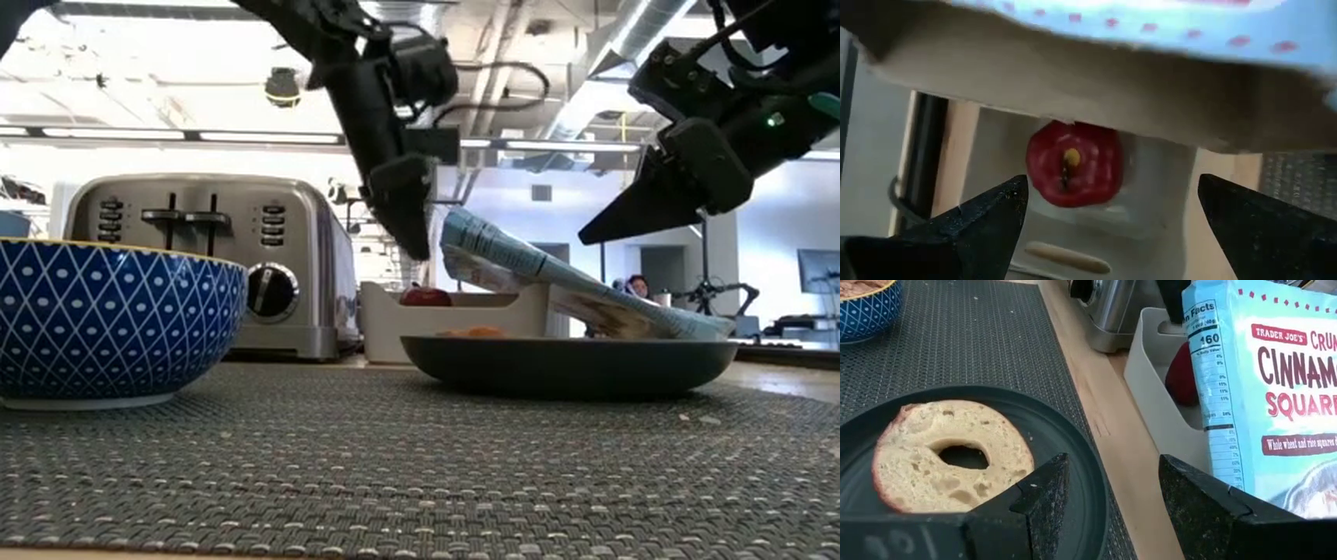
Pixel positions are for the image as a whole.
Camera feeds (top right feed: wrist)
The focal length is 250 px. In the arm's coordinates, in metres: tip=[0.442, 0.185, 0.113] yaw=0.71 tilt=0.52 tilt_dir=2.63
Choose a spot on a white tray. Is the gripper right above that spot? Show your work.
White tray: pixel (1151, 187)
Where the gripper would land: (1122, 183)
Error right in the image ≈ 0.020 m
Error up in the image ≈ -0.005 m
Image right, in the arm's axes = (cos(yaw), sin(yaw)) = (cos(0.71), sin(0.71)) = (0.758, 0.652)
Image up, in the arm's axes = (-sin(yaw), cos(yaw)) = (-0.652, 0.758)
Move = error right × image right + error up × image up = 0.020 × (0.758, 0.652) + (-0.005) × (-0.652, 0.758) = (0.018, 0.009) m
Goal = tip + move = (0.442, 0.185) + (0.018, 0.009) = (0.460, 0.194) m
Distance to move = √(0.018² + 0.009²) = 0.02012 m
Lined up (within 0.02 m)? 0.02012 ≥ 0.02, so no
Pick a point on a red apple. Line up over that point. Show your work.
Red apple: pixel (1074, 163)
Where the gripper would land: (1122, 183)
Error right in the image ≈ -0.027 m
Error up in the image ≈ 0.013 m
Image right, in the arm's axes = (cos(yaw), sin(yaw)) = (cos(0.71), sin(0.71)) = (0.758, 0.652)
Image up, in the arm's axes = (-sin(yaw), cos(yaw)) = (-0.652, 0.758)
Move = error right × image right + error up × image up = -0.027 × (0.758, 0.652) + 0.013 × (-0.652, 0.758) = (-0.029, -0.008) m
Goal = tip + move = (0.442, 0.185) + (-0.029, -0.008) = (0.413, 0.177) m
Distance to move = √((-0.029)² + (-0.008)²) = 0.030 m
Already lined up (within 0.02 m)? 0.030 ≥ 0.02, so no
